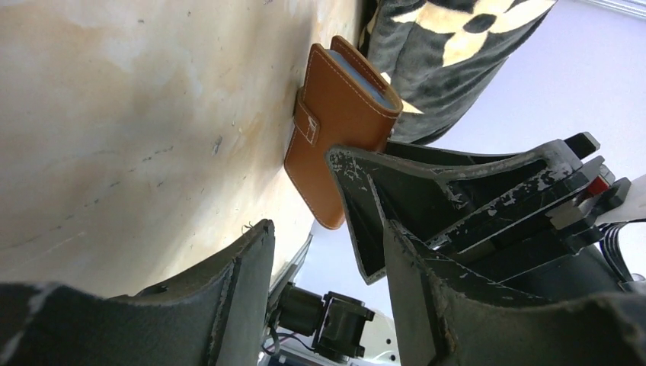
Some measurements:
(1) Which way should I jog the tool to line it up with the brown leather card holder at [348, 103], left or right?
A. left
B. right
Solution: B.
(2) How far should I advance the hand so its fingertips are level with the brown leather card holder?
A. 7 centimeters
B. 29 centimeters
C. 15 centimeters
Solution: A.
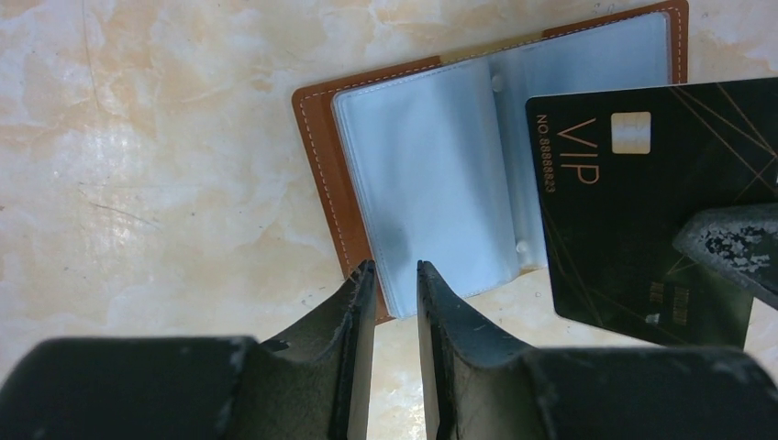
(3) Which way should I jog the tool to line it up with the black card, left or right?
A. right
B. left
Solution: A.
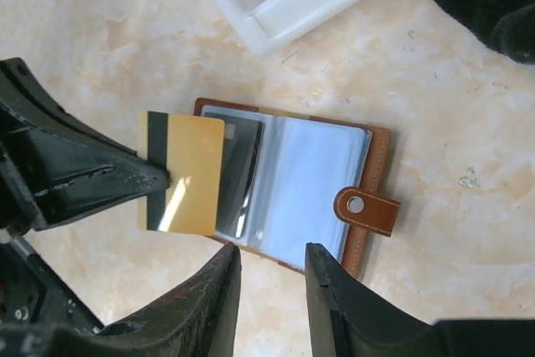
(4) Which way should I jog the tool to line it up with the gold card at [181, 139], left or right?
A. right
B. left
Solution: B.
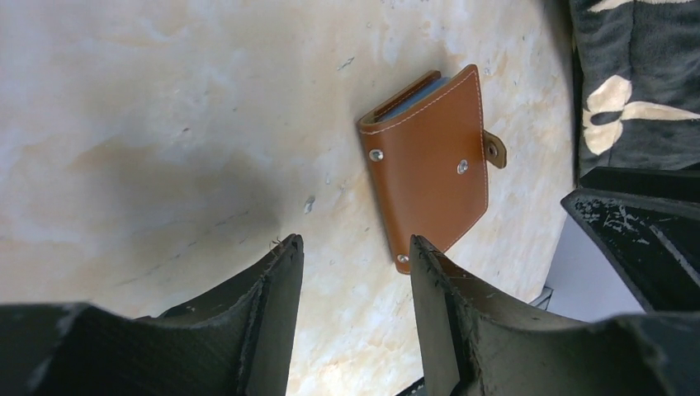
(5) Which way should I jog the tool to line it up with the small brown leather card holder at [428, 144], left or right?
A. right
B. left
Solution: A.
